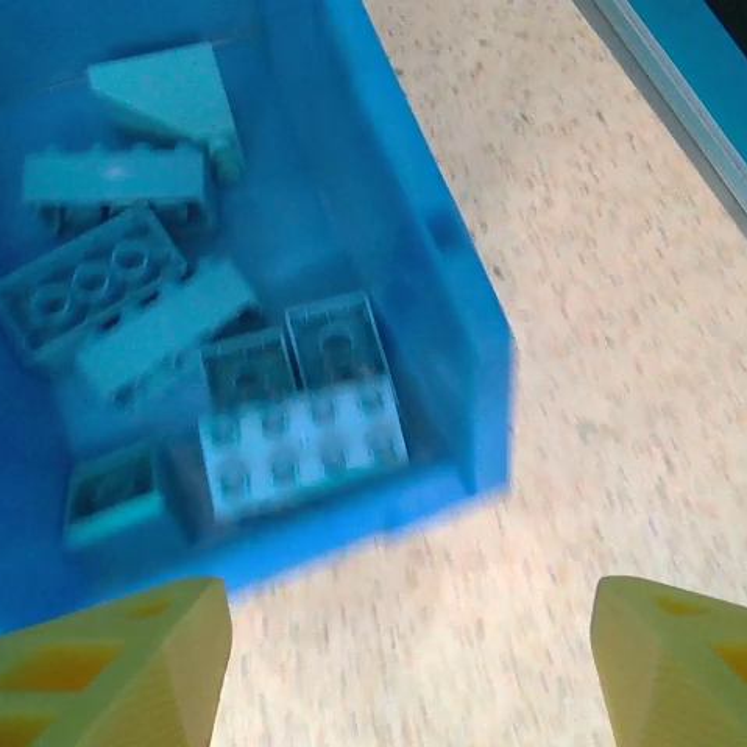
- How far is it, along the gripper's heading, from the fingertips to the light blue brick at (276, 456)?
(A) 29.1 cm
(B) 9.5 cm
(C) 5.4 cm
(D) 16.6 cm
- B
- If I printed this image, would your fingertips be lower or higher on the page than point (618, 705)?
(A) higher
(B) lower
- A
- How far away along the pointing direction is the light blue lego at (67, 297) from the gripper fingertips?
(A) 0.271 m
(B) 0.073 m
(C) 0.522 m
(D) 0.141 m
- D
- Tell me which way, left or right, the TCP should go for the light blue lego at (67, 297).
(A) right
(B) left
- B
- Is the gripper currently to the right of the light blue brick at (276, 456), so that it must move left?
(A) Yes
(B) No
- A
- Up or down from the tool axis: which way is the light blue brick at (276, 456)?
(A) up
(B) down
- B
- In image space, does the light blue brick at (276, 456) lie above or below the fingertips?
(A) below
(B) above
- B
